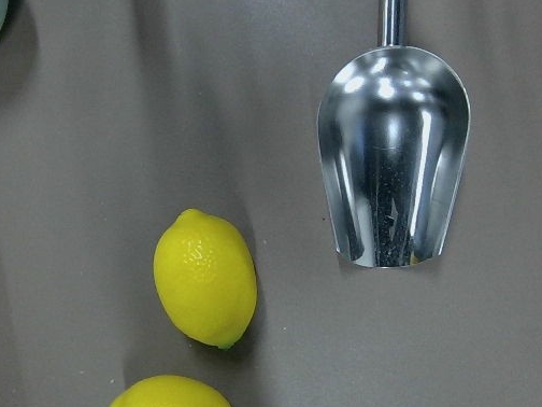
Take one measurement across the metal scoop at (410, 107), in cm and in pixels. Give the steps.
True size ≈ 9.4 cm
Endpoints: (319, 107), (469, 107)
Apparent size = 469 - 319 = 150 px
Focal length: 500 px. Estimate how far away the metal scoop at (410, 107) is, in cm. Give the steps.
Distance from the camera = focal length × true size / apparent size = 500 × 9.4 / 150 = 31.3 cm
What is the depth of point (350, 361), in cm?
35.3
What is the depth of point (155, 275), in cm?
31.9
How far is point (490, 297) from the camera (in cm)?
34.6
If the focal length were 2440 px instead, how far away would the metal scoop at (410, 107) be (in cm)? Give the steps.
Distance from the camera = focal length × true size / apparent size = 2440 × 9.4 / 150 = 152.9 cm
